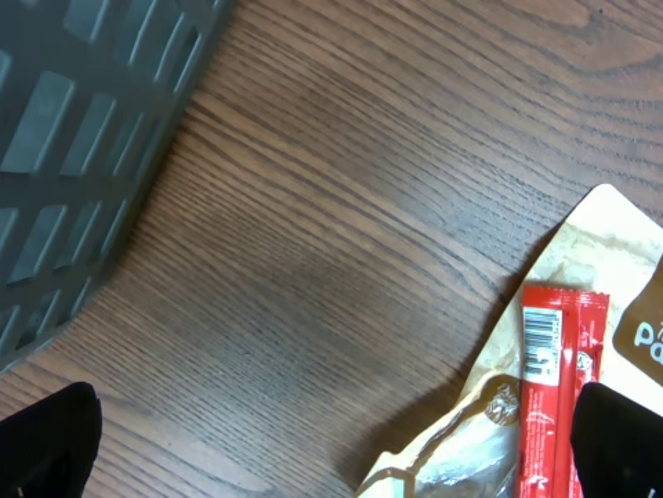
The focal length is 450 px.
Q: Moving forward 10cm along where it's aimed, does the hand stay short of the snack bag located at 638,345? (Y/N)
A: N.
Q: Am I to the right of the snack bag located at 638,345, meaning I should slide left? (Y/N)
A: N.
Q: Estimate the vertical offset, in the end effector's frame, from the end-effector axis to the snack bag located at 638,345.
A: Down: 5.1cm.
